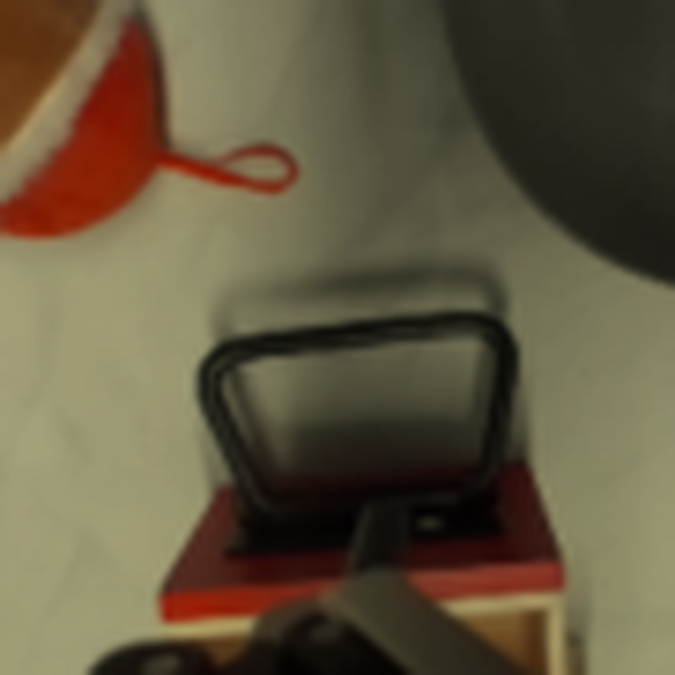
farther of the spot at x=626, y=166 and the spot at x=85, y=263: spot at x=85, y=263
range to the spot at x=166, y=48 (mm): 302
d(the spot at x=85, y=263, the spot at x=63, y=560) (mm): 120
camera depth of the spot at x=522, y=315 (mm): 317
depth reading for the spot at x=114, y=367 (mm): 337
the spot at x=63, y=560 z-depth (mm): 363
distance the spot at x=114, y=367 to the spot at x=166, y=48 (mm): 111
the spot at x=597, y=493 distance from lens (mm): 336
